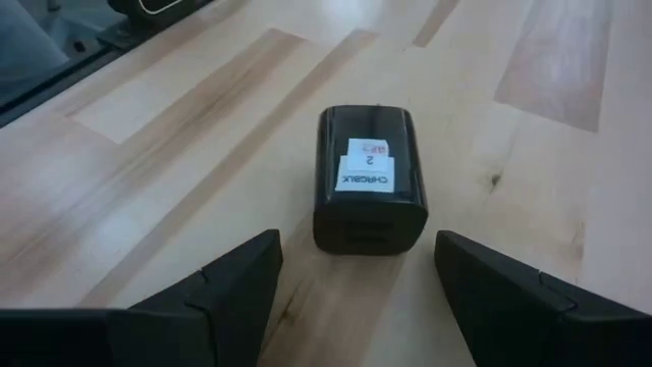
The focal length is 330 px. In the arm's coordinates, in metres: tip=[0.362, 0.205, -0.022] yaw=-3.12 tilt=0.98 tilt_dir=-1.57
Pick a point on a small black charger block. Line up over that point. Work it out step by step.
Small black charger block: at (370, 215)
Going straight down, the gripper lands at: (360, 242)
Gap right in the picture ≈ 0.000 m
Gap up in the picture ≈ -0.003 m
Picture right, in the arm's axes = (cos(yaw), sin(yaw)) = (cos(-3.12), sin(-3.12)) = (-1.000, -0.022)
Picture up, in the arm's axes = (-sin(yaw), cos(yaw)) = (0.022, -1.000)
Move = gap right * picture right + gap up * picture up = 0.000 * (-1.000, -0.022) + (-0.003) * (0.022, -1.000) = (0.000, 0.003) m
Target = tip + move = (0.362, 0.205) + (0.000, 0.003) = (0.362, 0.208) m
Length of the move = sqrt(0.000^2 + 0.003^2) = 0.003 m
Lined up already (within 0.02 m)? 0.003 < 0.02, so yes
